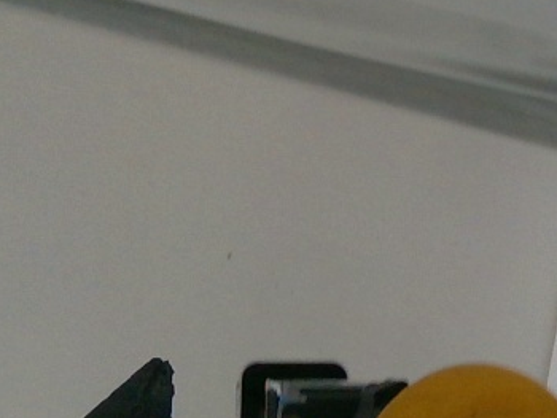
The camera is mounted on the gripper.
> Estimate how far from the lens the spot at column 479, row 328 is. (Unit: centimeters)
77.9
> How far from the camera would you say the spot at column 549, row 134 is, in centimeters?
80.5
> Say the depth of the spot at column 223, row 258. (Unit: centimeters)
81.3
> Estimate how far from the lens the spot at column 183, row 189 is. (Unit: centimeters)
82.6
